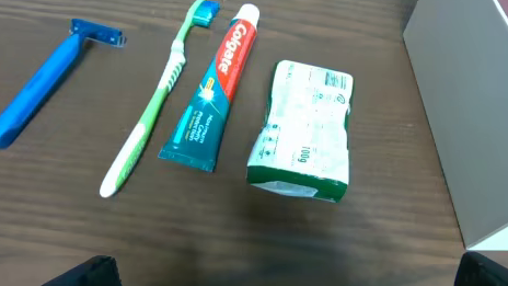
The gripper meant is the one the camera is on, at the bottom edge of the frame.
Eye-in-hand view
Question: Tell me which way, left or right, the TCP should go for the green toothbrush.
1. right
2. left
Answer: 2.

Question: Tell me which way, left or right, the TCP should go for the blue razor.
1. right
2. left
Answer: 2.

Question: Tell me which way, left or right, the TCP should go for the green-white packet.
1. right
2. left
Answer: 1.

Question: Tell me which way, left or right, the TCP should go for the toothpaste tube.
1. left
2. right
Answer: 1.

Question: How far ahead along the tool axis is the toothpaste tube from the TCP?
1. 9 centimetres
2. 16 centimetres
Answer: 2.

